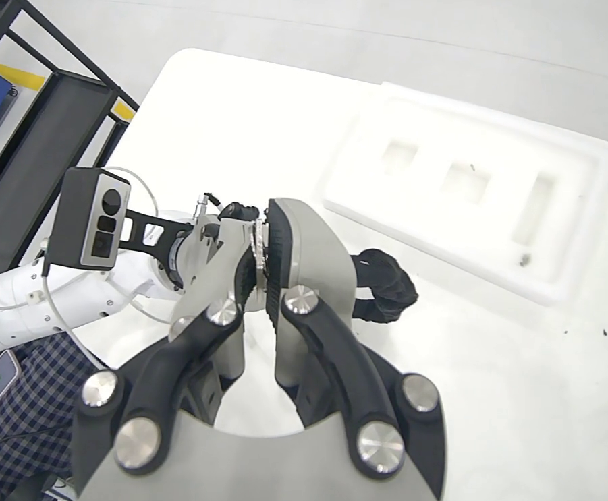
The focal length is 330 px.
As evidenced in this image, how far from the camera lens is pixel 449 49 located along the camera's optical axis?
1.221m

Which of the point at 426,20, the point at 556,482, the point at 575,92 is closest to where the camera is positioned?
the point at 556,482

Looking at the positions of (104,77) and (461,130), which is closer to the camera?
(461,130)

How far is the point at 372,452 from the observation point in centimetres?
6.0

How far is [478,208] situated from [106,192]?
42.1 cm

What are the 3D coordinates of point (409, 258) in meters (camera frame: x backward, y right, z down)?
(-0.461, 0.142, 0.012)

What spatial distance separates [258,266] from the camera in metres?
0.115

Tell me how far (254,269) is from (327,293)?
29 mm

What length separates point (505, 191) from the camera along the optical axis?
16.74 inches

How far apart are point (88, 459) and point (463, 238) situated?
17.21 inches

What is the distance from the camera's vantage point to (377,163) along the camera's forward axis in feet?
1.519

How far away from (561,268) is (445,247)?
0.131 meters

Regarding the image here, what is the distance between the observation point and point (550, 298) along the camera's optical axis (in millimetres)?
389

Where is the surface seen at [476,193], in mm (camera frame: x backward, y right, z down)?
(-431, 223, -73)

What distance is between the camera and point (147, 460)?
55 mm

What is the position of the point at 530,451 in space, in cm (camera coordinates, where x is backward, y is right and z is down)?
(-39.1, 26.0, 23.2)

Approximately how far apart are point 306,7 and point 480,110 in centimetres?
139.7

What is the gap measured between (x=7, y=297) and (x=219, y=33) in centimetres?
168.5

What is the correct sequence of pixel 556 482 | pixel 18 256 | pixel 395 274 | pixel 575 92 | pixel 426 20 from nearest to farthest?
pixel 395 274 → pixel 556 482 → pixel 18 256 → pixel 575 92 → pixel 426 20

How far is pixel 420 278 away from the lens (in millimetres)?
454

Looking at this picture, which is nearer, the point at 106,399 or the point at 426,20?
the point at 106,399

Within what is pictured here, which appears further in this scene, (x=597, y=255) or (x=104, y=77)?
(x=104, y=77)

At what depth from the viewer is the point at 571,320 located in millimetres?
410
